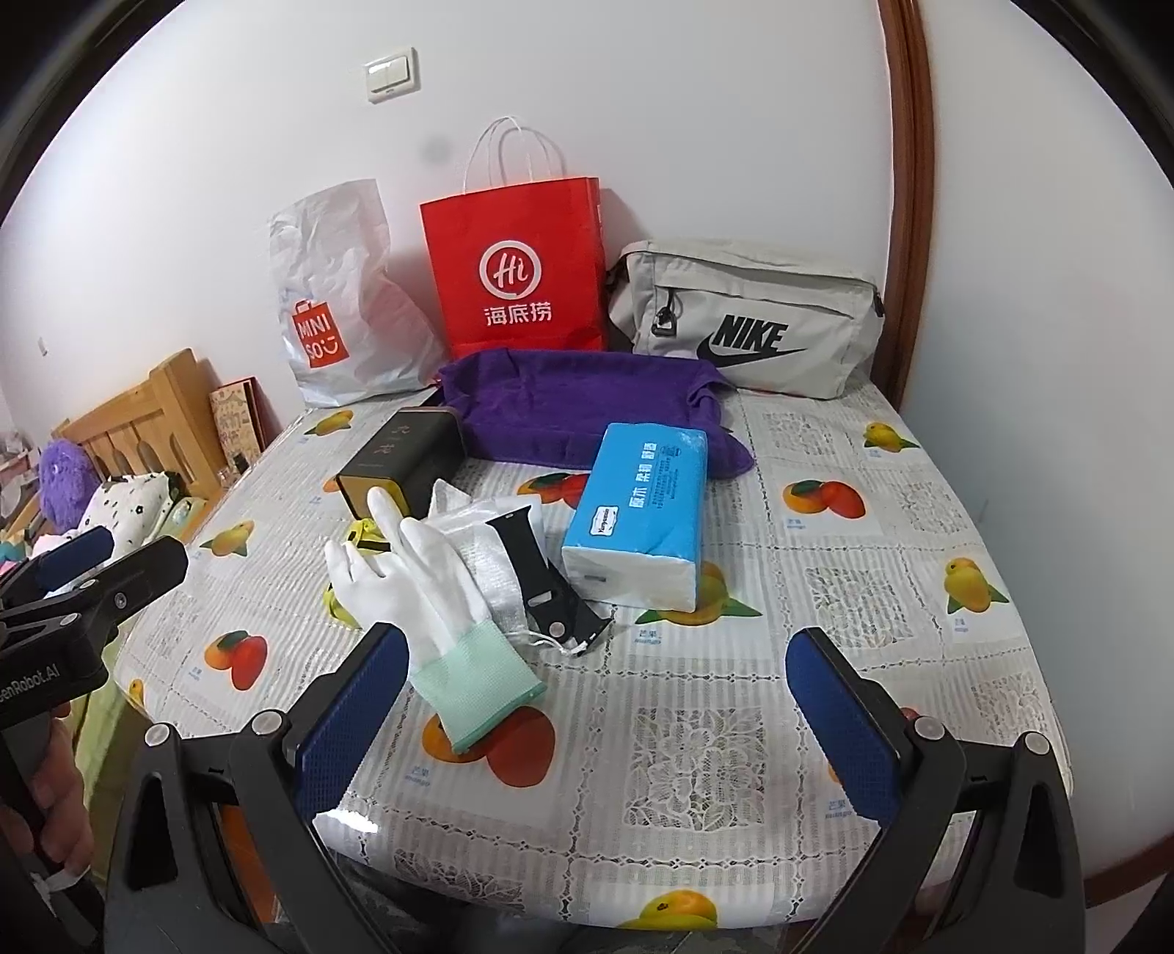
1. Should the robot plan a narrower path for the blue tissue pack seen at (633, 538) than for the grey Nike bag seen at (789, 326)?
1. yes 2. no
1. yes
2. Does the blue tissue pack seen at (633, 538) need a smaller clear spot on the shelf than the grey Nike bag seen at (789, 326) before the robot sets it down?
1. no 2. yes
2. yes
